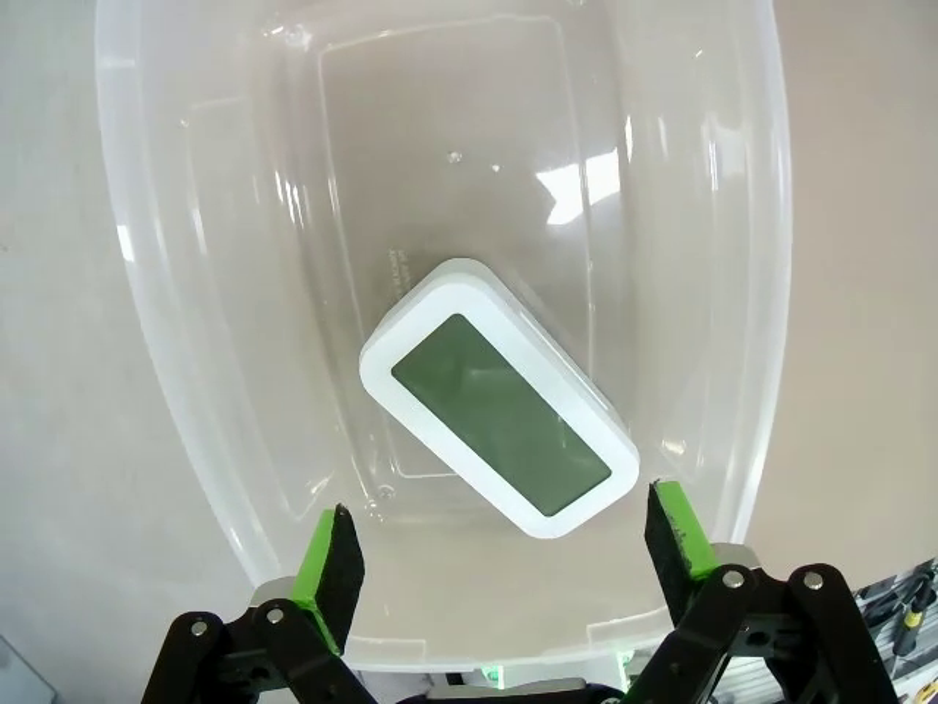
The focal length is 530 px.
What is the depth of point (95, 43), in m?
0.118
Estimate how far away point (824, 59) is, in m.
0.200
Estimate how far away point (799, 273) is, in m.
0.249
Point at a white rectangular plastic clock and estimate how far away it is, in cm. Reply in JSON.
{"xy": [458, 363], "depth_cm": 22.0}
